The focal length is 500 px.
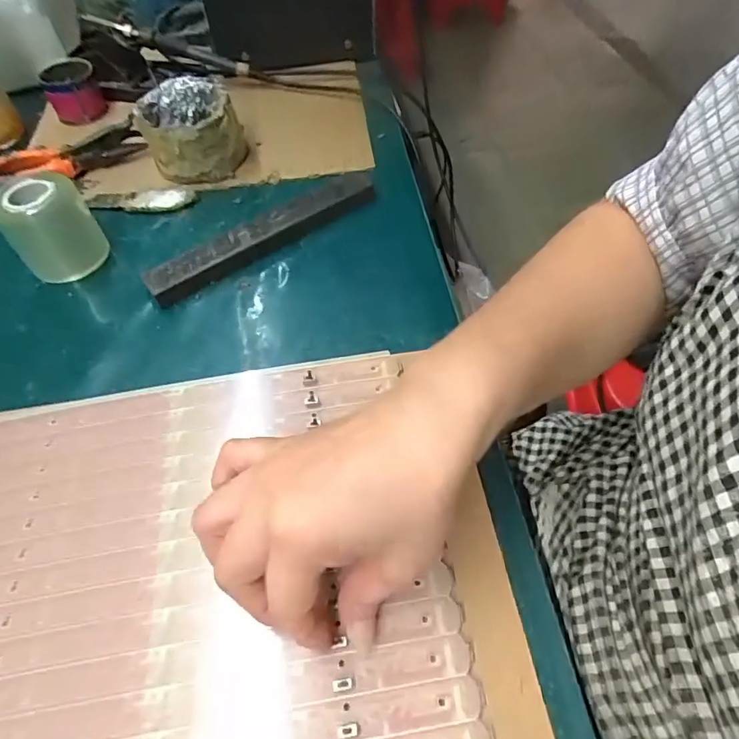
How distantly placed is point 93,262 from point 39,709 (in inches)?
13.09

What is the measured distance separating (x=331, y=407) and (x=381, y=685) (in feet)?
0.501

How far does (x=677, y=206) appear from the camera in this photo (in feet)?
0.851

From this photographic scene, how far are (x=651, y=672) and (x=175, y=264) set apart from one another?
15.97 inches

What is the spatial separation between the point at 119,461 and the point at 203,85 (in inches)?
14.23

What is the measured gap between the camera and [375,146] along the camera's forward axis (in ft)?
1.667

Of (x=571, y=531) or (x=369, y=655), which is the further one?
(x=571, y=531)

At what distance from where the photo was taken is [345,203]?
44.1cm

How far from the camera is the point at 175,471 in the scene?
301 millimetres

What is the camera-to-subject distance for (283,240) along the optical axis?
422 mm

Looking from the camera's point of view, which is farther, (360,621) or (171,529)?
(171,529)

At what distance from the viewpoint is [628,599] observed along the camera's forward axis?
10.67 inches

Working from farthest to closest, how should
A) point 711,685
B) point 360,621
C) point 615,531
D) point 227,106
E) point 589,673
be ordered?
point 227,106 → point 615,531 → point 589,673 → point 360,621 → point 711,685

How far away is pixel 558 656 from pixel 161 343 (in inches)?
12.75

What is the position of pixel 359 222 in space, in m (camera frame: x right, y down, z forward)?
(-0.008, -0.128, 0.440)

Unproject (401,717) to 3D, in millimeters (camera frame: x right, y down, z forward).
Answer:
(14, 154, 224)

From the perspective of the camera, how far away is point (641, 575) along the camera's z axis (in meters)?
0.256

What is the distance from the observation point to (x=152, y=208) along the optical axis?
464mm

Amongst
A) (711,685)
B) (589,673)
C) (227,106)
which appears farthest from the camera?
(227,106)

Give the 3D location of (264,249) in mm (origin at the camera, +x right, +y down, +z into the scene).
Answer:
(-87, -99, 416)

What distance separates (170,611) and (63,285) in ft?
0.988

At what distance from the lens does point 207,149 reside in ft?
1.512

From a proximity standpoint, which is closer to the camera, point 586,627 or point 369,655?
point 369,655
